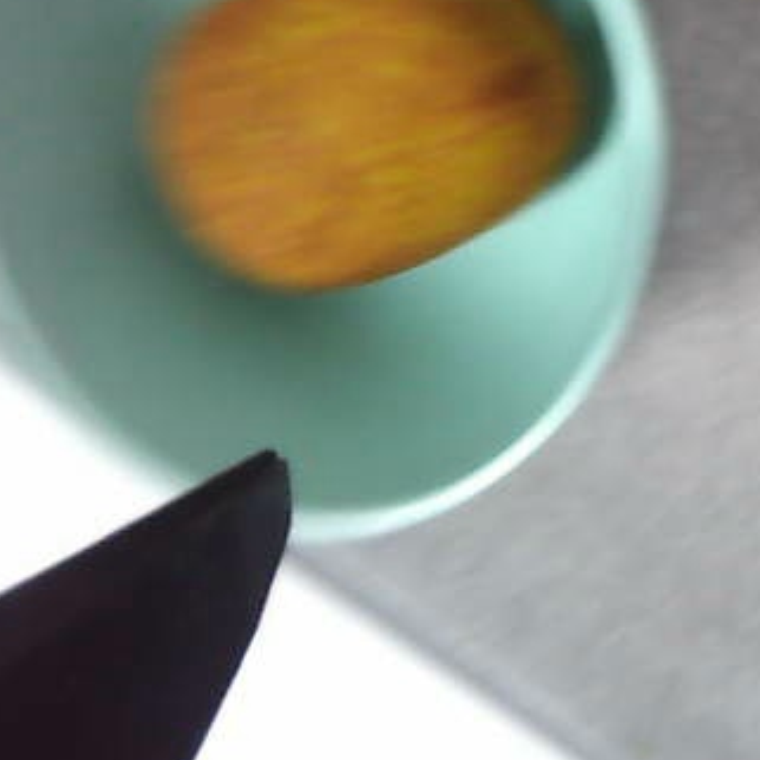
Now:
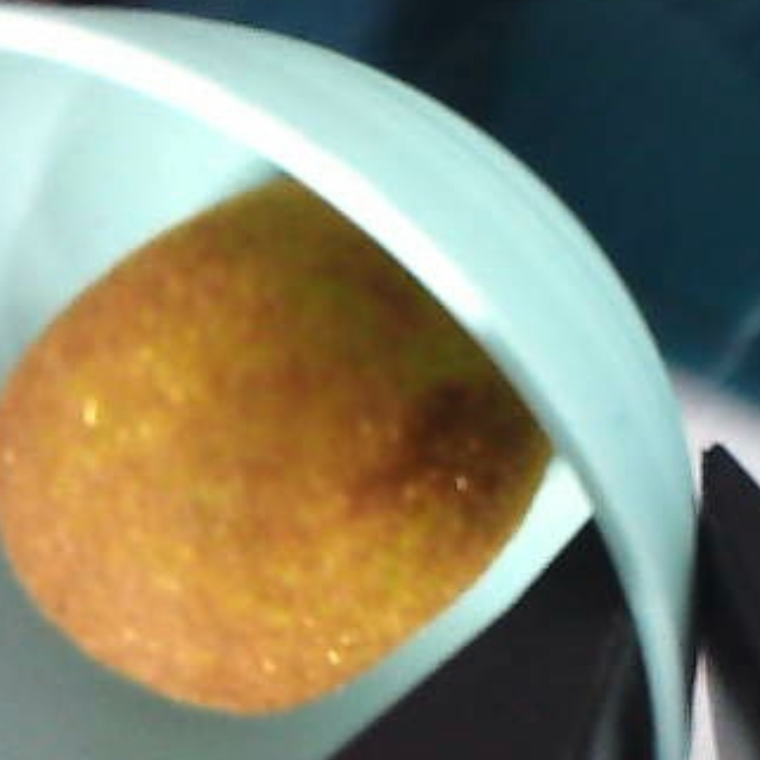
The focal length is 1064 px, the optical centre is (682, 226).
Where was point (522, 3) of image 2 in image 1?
out of view
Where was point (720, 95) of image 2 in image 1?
out of view
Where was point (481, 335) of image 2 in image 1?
moved
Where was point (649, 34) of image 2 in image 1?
out of view
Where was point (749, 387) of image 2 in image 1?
out of view
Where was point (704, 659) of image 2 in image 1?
on the gripper
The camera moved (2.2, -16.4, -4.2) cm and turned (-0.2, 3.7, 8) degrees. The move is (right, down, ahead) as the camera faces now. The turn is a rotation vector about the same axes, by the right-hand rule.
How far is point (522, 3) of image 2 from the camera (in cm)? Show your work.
Same point in image 1: out of view, so can't triangulate
Depth ~ 19.6 cm
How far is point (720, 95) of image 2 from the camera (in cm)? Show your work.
Same point in image 1: out of view, so can't triangulate
Depth ~ 19.4 cm
